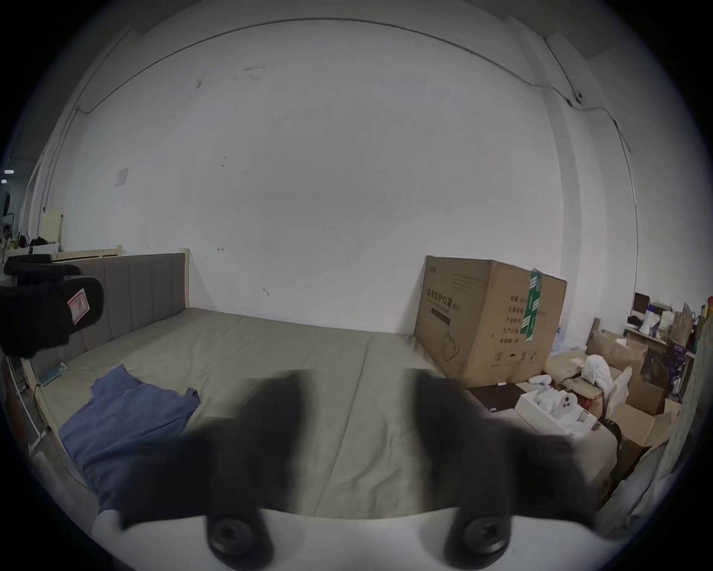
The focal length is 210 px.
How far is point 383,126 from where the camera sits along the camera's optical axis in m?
1.064

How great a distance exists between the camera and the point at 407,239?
118.9 centimetres

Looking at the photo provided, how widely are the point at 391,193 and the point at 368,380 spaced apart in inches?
38.82

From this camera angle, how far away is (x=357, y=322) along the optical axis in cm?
124.2

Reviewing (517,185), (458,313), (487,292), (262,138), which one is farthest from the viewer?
(517,185)

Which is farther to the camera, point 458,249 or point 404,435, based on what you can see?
point 458,249

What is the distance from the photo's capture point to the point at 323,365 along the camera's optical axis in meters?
0.770

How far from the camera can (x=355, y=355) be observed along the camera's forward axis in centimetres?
89.3

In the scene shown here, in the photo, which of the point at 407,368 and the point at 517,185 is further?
the point at 517,185

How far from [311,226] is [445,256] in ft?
2.698

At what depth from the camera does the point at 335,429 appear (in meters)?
0.453

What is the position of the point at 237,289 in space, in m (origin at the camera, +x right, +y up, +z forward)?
(-0.726, -0.023, 1.156)

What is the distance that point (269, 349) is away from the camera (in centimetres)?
81.5

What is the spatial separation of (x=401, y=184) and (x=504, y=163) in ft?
2.816

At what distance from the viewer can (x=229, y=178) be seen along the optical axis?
1.048 m

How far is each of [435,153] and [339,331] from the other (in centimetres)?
125.0

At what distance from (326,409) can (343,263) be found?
0.817 meters

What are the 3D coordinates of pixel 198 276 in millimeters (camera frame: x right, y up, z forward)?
(-1023, 60, 1117)

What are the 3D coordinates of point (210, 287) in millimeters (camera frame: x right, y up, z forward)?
(-927, -7, 1135)

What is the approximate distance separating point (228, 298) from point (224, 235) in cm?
39.2

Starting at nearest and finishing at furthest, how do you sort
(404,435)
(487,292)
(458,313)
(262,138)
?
(404,435) < (487,292) < (458,313) < (262,138)

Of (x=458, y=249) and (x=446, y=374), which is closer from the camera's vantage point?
(x=446, y=374)

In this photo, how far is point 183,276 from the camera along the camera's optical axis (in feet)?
3.413
